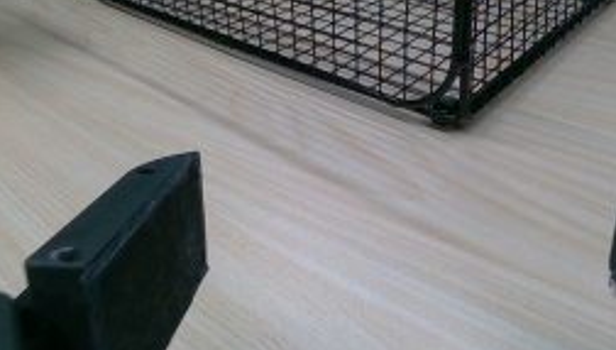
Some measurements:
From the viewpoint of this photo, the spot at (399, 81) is 265 mm away.
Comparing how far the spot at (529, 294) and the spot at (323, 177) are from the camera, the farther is the spot at (323, 177).
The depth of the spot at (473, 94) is 242 mm.
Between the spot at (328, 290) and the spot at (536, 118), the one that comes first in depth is the spot at (328, 290).
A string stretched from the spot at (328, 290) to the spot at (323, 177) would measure 56 mm.
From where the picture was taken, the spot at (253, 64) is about 296 mm away.
